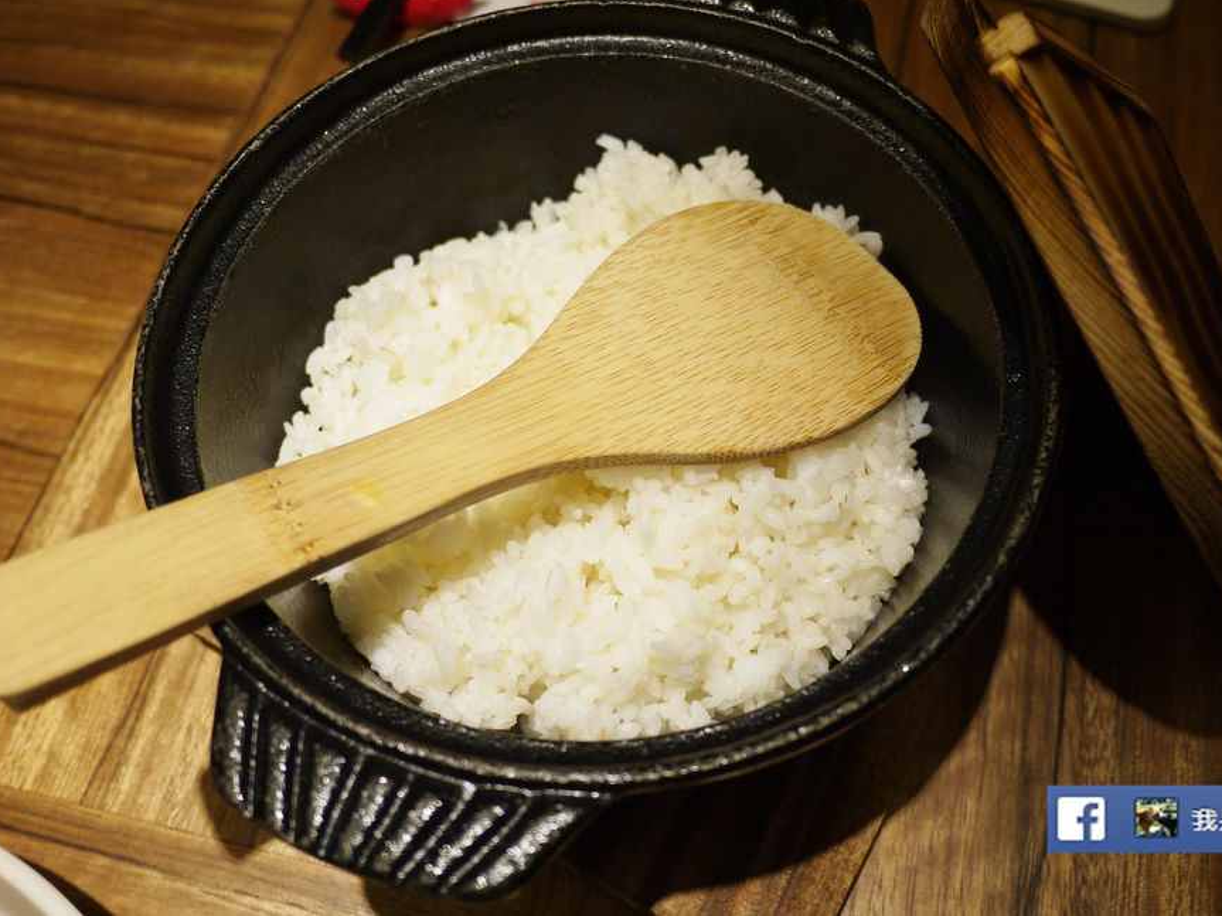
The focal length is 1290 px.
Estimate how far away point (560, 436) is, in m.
0.29
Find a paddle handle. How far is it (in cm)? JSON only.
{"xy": [245, 541], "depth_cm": 25.9}
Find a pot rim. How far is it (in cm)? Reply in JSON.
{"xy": [742, 729], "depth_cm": 25.4}
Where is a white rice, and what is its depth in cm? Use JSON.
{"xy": [602, 537], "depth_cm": 30.5}
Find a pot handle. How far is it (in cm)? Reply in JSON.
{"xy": [381, 799], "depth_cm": 24.9}
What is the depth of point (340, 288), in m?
0.35
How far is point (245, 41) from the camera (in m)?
0.44
